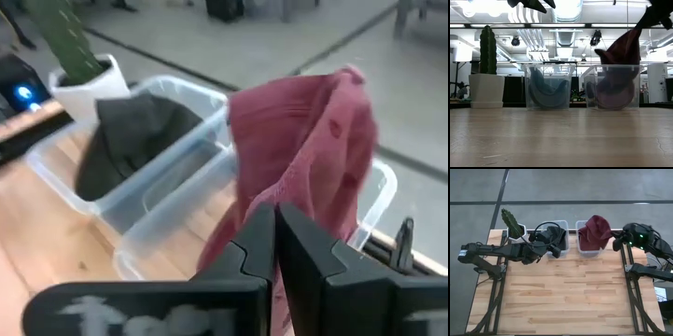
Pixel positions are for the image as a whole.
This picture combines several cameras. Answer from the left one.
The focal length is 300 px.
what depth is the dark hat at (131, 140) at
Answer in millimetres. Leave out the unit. 485
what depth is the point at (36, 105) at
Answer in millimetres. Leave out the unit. 2140
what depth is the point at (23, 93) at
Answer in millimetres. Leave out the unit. 2075
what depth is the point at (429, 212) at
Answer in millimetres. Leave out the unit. 1369
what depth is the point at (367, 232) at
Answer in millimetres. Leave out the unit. 269
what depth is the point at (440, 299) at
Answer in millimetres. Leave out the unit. 33
